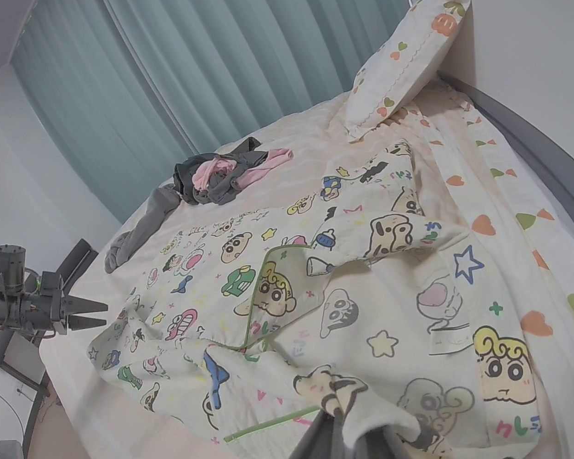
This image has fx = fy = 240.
**Question:** Estimate the distance between the camera and the spot at x=301, y=80.
**Answer:** It's roughly 1.39 metres from the lens.

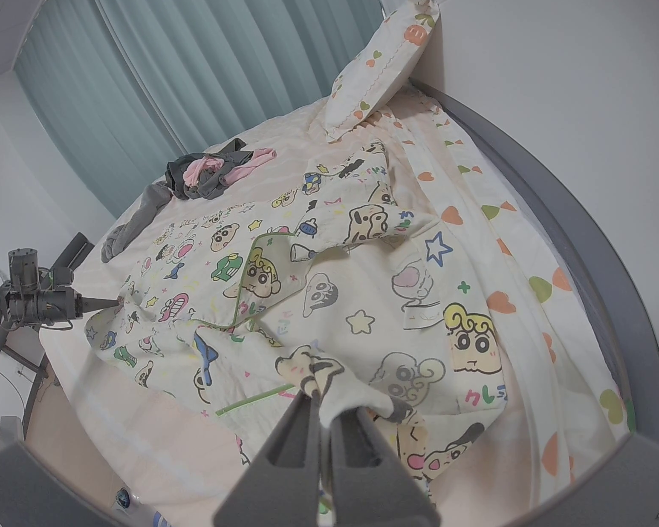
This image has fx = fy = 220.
**Question:** Estimate the distance between the camera and the spot at x=216, y=163.
**Answer:** It's roughly 0.52 metres from the lens.

